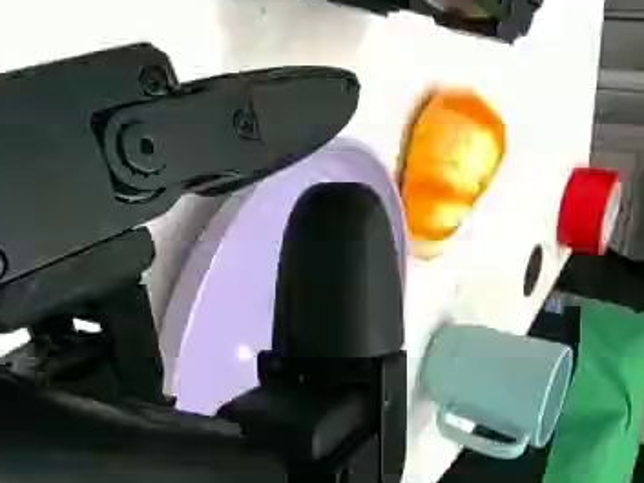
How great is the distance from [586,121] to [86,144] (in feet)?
2.672

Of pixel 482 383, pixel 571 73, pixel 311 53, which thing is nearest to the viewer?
pixel 311 53

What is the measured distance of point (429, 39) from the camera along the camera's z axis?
17.12 inches

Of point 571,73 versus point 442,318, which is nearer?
point 442,318

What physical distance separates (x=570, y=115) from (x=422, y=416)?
370mm

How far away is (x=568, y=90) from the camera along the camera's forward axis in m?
0.722

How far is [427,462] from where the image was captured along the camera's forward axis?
604 millimetres

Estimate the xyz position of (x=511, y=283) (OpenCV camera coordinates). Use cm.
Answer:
(18.4, 4.2, 70.1)

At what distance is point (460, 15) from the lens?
284 millimetres

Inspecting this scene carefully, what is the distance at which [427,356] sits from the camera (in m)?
0.539

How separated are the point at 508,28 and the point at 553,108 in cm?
43.8

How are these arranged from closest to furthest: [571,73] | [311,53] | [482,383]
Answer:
[311,53] < [482,383] < [571,73]

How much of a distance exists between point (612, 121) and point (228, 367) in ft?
7.093

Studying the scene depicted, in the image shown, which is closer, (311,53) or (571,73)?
(311,53)

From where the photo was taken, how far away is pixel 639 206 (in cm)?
217.9

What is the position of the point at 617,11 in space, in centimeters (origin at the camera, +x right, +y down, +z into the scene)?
(95.7, -74.3, 241.8)

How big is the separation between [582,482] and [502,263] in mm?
480

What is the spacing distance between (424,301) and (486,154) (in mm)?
125

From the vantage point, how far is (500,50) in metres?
0.540

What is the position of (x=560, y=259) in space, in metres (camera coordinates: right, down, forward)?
(0.281, 0.023, 0.853)

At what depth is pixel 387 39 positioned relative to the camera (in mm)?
391

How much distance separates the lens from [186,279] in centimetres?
27.2

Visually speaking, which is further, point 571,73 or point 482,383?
point 571,73
